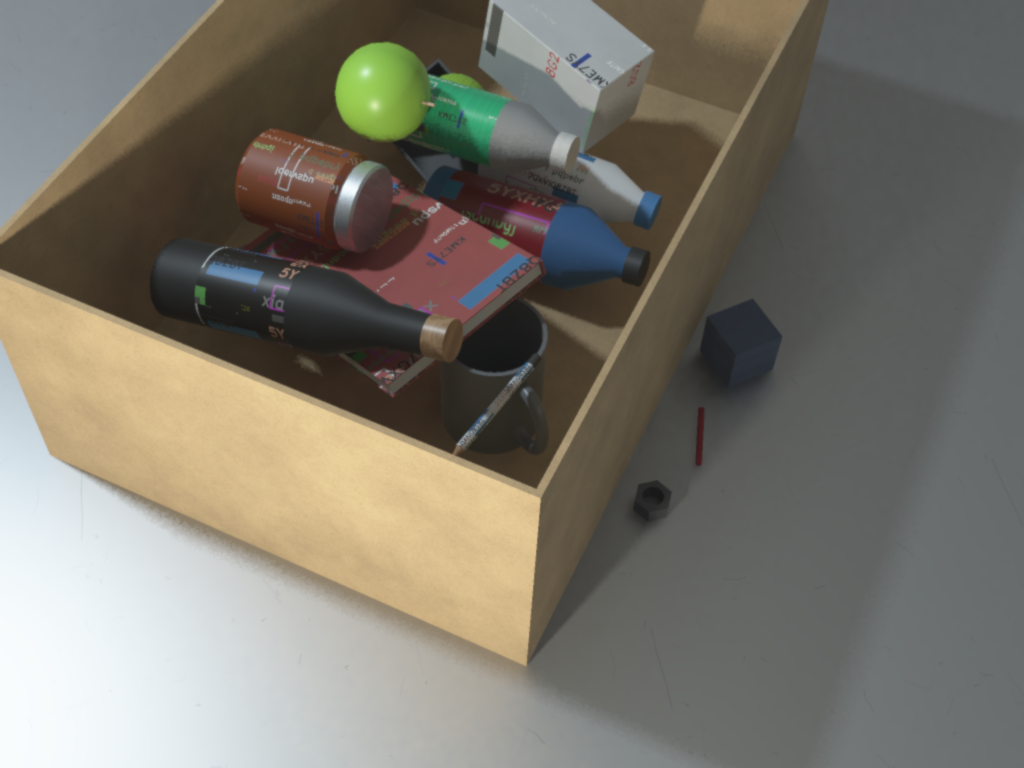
[request] In three-dimensional space, how far apart are the nut seen at (656,492) and the spot at pixel (409,166)?
[reply] ~39.9 cm
[request] Which is farther out, the pen seen at (497,404) or the spot at pixel (674,1)?
[reply] The spot at pixel (674,1) is the farther one.
[request] How far is the spot at pixel (141,684) from me, looking through this camera?
[reply] Somewhere near 95.2 cm.
[request] Of the spot at pixel (409,166) and the nut seen at (656,492), which lies nearer to the camera?
[reply] Should be the nut seen at (656,492).
[request] Work out how far the spot at pixel (297,19) is from the camera's viewpoint.
[reply] 116.5 cm.
[request] Depth reading at the spot at pixel (435,121)?
[reply] 108.5 cm or so.
